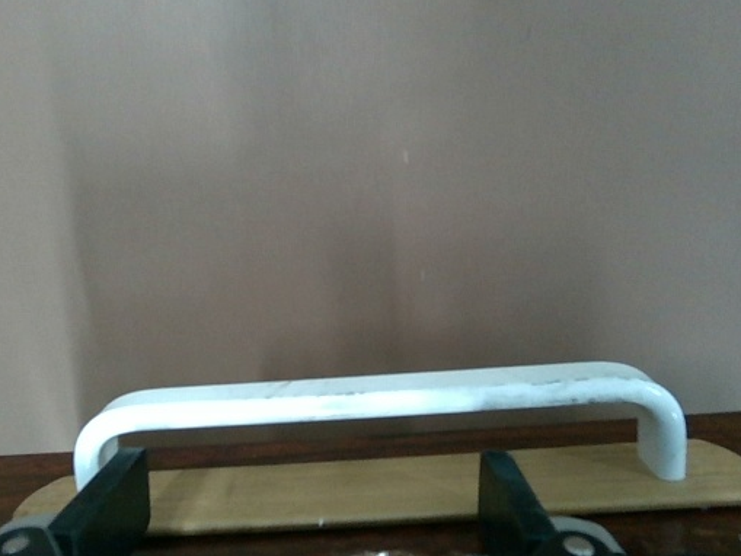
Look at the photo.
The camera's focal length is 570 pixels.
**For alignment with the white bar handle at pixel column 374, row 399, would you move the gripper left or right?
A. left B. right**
B.

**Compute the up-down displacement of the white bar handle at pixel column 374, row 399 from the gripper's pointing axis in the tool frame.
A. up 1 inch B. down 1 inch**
A.

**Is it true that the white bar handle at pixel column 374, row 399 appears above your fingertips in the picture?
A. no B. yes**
B.

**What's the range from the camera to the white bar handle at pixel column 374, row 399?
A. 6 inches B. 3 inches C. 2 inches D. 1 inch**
A.

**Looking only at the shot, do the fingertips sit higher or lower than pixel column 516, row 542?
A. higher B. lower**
A.

